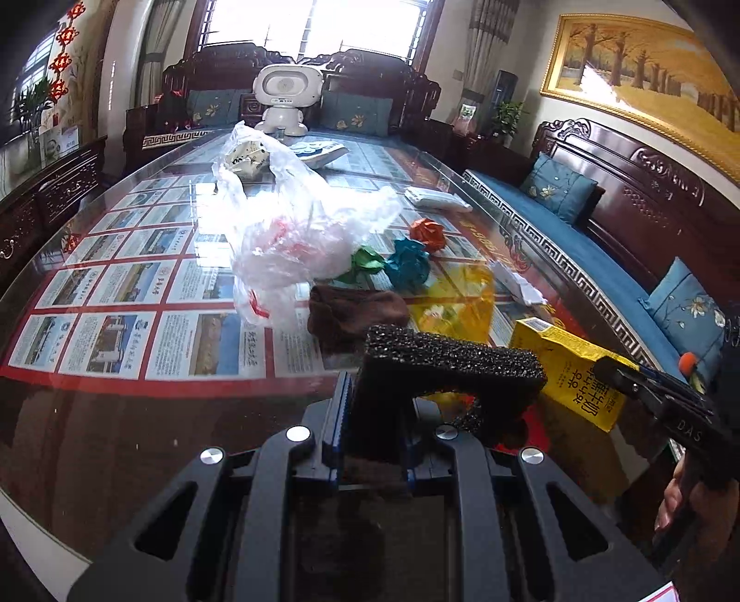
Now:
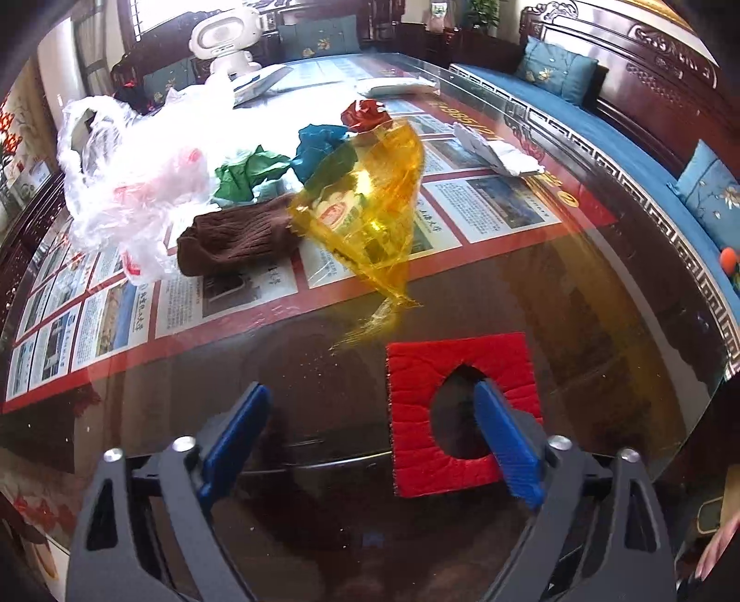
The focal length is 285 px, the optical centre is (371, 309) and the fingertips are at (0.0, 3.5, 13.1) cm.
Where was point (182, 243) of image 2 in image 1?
[315, 307]
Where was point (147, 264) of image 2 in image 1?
[282, 312]
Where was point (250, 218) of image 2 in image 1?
[360, 302]
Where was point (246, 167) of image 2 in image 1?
[356, 258]
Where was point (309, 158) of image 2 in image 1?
[407, 269]
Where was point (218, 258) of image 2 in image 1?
[347, 329]
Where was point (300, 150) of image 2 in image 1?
[398, 259]
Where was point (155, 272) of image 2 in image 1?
[285, 321]
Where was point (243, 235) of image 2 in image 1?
[359, 315]
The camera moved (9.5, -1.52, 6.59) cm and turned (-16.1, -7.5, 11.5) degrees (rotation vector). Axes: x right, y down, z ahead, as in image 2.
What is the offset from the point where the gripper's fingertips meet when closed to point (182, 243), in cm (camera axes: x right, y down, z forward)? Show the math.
Match in image 1: (315, 307)
Lens distortion: too large to triangulate
Depth by eye: about 14.2 cm
Right of the camera: about -11.5 cm
Down from the camera: about -4.0 cm
Offset = (right, down, depth) - fingertips = (-11.5, -4.0, 14.2) - (0.0, 3.5, 13.1) = (-11.5, -7.5, 1.1) cm
If I closed now, would that point be between the fingertips? no
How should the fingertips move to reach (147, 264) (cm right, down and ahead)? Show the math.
Match in image 1: (282, 312)
Lens distortion: too large to triangulate
Depth by eye: about 13.8 cm
Right of the camera: about -14.2 cm
Down from the camera: about -2.8 cm
Offset = (right, down, depth) - fingertips = (-14.2, -2.8, 13.8) - (0.0, 3.5, 13.1) = (-14.2, -6.3, 0.7) cm
If I closed now, would that point be between the fingertips? no
